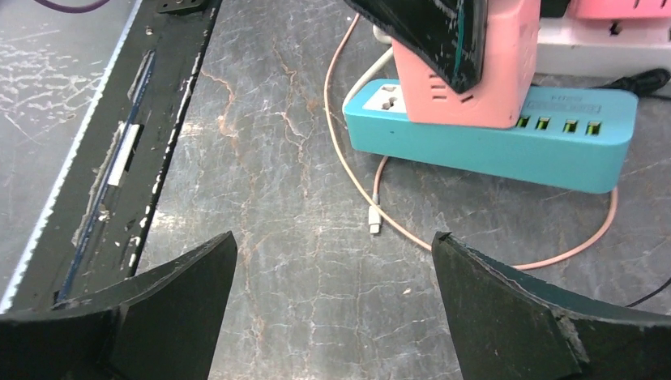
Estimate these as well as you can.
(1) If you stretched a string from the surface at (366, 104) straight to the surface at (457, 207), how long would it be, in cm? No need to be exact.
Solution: That's roughly 10 cm.
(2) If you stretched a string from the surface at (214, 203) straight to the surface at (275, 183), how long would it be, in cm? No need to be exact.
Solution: That's roughly 6 cm.
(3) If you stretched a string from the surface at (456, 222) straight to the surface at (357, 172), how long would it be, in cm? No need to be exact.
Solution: That's roughly 8 cm.
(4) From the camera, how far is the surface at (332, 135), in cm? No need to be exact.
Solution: I'd say 30 cm.
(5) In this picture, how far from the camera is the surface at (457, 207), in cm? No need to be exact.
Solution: Approximately 25 cm.
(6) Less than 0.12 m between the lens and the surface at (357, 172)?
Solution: no
